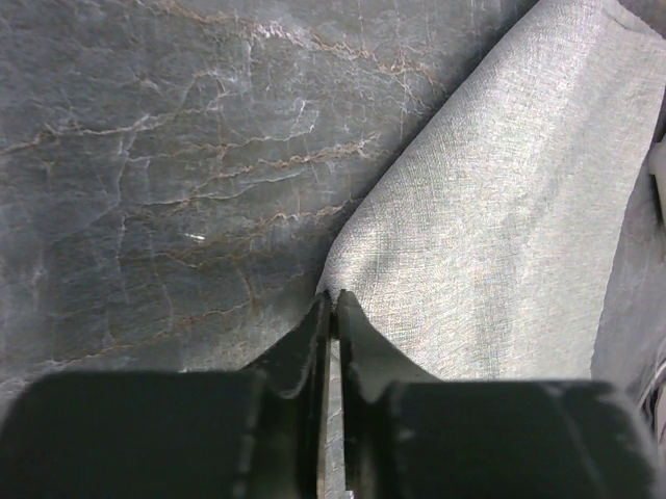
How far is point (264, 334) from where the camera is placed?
0.15 metres

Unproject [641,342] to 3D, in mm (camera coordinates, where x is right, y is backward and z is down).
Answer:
(353, -470, 107)

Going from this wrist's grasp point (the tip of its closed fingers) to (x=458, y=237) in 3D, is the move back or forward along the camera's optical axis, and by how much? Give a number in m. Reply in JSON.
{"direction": "forward", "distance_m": 0.049}

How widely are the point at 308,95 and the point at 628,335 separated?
456 mm

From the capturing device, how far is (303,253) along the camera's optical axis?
6.10 inches

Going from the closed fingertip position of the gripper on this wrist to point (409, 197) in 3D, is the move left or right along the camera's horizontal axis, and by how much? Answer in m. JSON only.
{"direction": "right", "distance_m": 0.031}

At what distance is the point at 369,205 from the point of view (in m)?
0.16

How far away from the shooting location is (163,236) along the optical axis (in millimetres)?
123

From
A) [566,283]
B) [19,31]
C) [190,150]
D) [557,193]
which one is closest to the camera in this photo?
[19,31]

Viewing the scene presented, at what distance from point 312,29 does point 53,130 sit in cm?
8.6

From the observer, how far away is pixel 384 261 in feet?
0.54

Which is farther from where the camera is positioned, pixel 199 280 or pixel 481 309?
pixel 481 309

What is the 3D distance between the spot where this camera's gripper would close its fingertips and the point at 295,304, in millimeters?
17

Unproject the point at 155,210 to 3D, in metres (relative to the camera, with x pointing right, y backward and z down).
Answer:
(-0.054, -0.120, -0.012)

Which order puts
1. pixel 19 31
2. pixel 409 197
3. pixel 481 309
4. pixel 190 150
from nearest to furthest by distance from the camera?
pixel 19 31, pixel 190 150, pixel 409 197, pixel 481 309

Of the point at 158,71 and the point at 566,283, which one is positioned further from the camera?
the point at 566,283

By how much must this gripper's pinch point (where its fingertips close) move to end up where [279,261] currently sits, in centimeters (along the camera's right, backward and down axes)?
(-2.0, 0.0, -1.5)

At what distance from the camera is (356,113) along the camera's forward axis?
15.7 centimetres

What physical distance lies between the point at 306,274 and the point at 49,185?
3.40 inches

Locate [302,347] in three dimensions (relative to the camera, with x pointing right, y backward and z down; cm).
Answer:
(-0.8, -9.3, 2.2)

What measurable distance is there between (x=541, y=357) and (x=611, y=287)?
133 mm

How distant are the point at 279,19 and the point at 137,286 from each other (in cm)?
9.5

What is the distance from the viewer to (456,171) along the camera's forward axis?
7.21 inches

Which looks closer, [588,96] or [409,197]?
[409,197]

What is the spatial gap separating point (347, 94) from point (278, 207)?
0.05 metres

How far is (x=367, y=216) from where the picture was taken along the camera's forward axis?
0.526 feet

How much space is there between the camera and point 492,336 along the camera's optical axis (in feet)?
0.79
